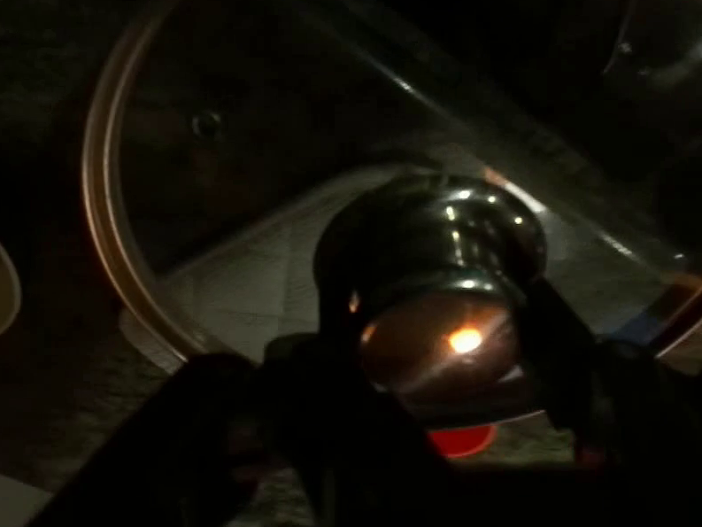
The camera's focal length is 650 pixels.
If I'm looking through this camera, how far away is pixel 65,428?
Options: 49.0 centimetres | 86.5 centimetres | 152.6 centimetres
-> 49.0 centimetres
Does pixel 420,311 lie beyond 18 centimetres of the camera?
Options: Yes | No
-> No
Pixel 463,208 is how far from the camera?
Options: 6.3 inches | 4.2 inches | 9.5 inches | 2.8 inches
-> 6.3 inches
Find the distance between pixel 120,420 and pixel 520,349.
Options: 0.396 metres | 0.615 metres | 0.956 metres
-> 0.396 metres
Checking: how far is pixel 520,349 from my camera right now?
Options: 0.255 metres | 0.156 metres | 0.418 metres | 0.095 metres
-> 0.156 metres
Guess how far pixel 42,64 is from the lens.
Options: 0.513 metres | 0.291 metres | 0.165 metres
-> 0.291 metres
